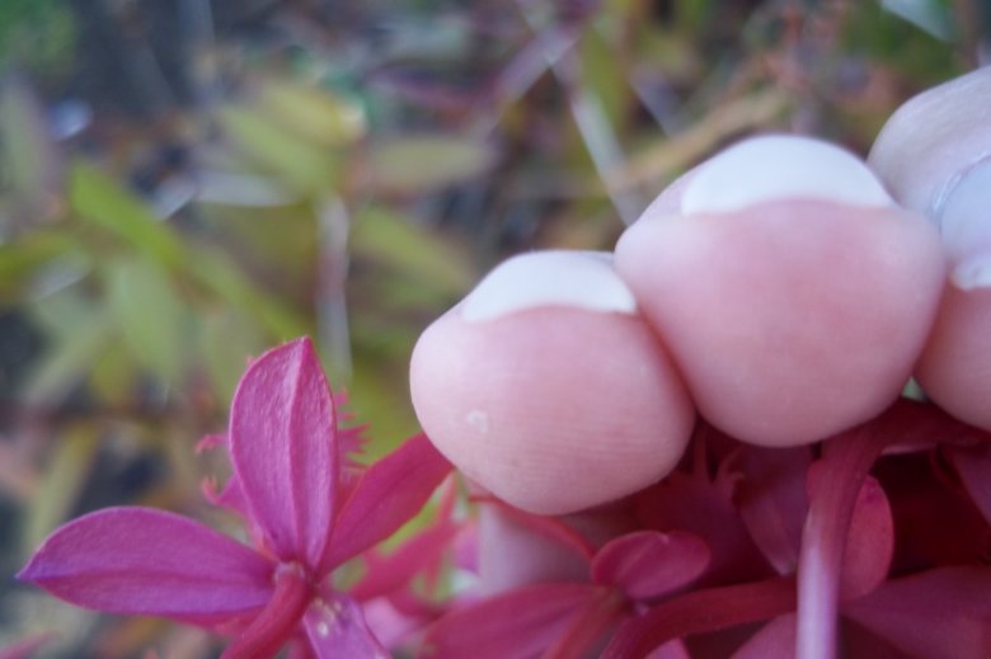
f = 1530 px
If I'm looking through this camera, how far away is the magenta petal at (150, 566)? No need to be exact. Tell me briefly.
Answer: Somewhere near 8 cm.
